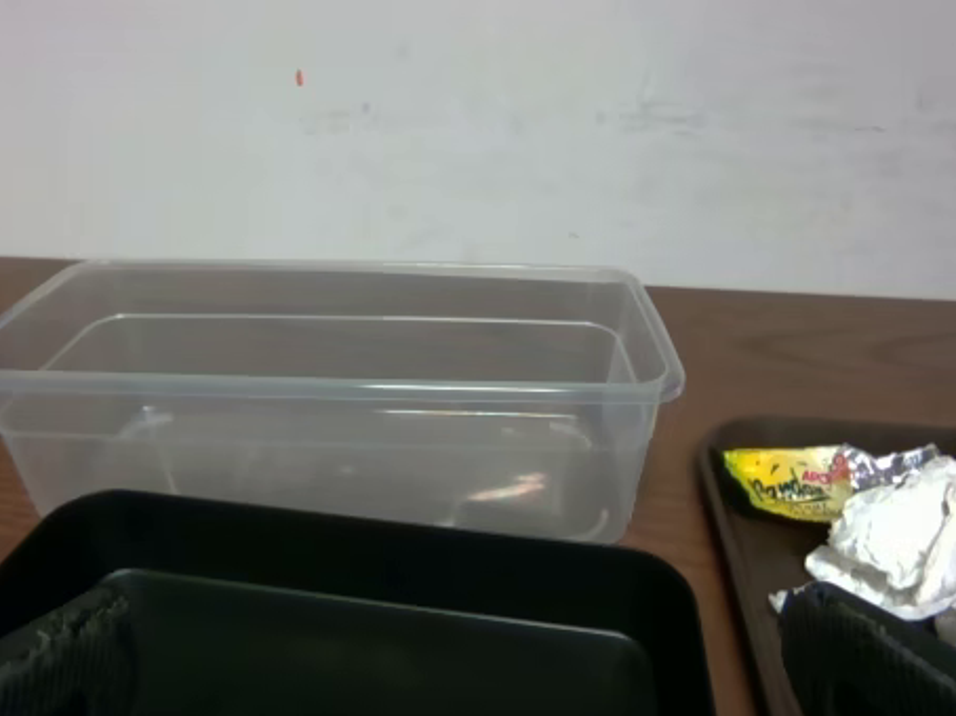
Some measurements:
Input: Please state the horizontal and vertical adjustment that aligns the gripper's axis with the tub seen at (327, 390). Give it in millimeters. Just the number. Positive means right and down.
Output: -53, 56
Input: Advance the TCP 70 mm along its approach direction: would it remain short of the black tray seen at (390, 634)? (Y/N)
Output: Y
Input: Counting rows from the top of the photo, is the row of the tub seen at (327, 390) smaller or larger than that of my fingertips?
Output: smaller
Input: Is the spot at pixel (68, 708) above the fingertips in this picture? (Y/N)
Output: N
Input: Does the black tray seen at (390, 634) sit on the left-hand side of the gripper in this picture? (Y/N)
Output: Y
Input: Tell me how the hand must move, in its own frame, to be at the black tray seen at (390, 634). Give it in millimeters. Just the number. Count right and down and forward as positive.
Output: -27, 149, 139
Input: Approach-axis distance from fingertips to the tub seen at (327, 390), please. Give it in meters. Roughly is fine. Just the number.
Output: 0.18
